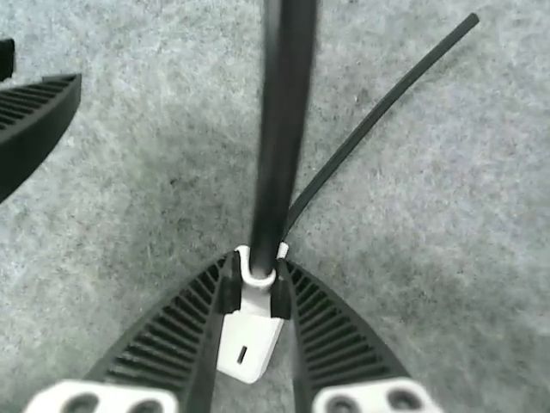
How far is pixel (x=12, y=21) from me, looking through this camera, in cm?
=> 22.1
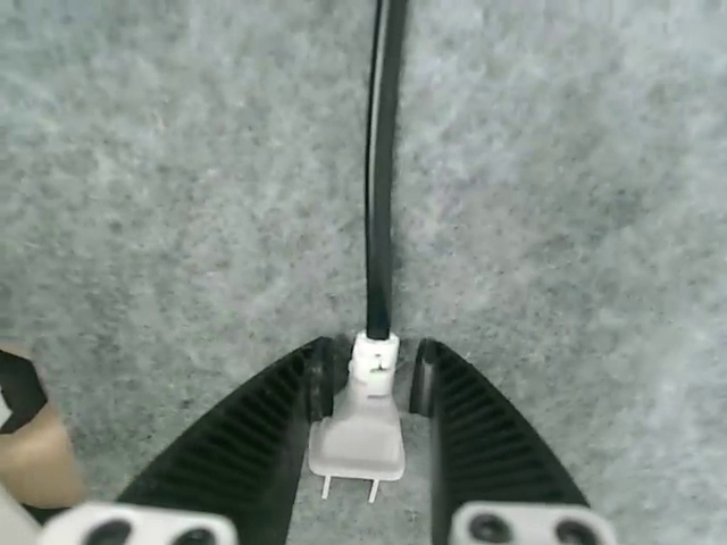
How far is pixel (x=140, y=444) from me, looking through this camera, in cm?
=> 13.4
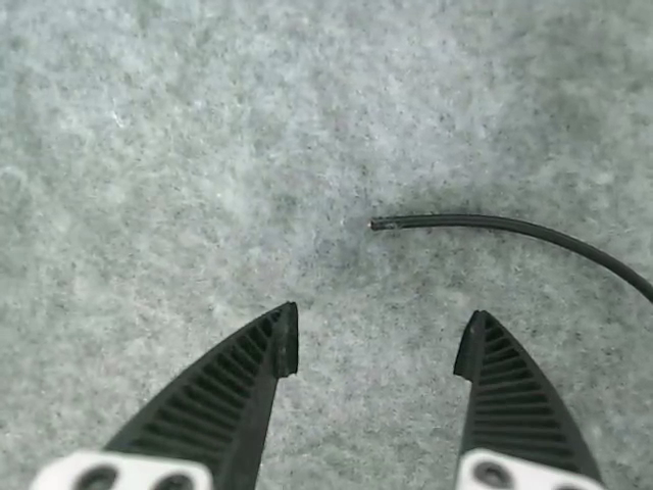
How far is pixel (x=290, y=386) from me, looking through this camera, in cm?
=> 15.8
